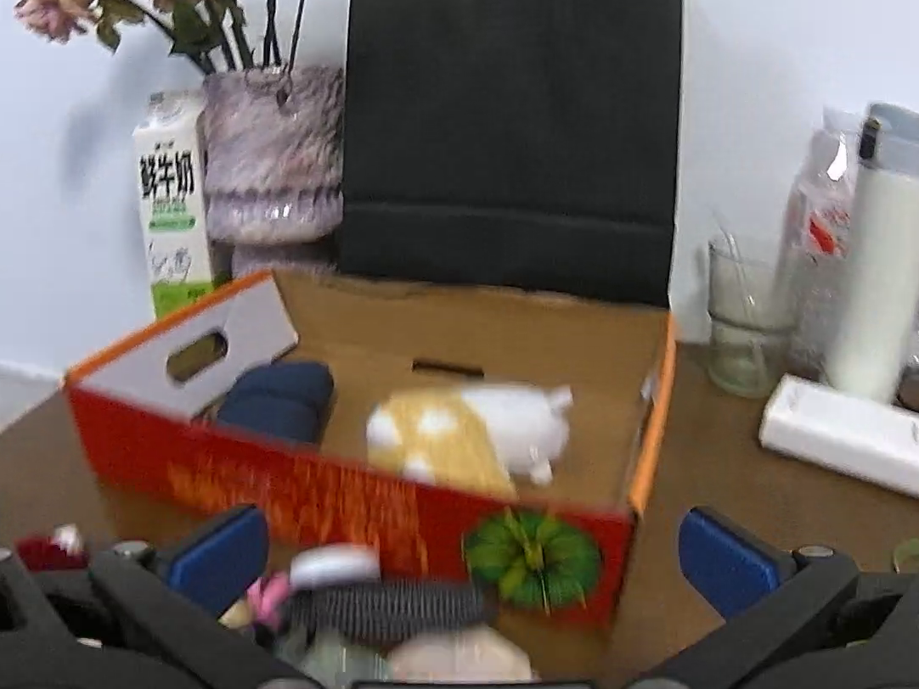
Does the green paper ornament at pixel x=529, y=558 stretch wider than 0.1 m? no
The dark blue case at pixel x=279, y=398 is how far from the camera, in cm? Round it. about 39 cm
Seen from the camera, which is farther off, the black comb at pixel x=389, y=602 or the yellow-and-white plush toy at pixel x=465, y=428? the yellow-and-white plush toy
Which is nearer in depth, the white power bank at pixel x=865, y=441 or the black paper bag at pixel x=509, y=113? the white power bank
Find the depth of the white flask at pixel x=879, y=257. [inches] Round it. about 14 in
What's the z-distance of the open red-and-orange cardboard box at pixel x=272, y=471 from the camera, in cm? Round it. about 28 cm
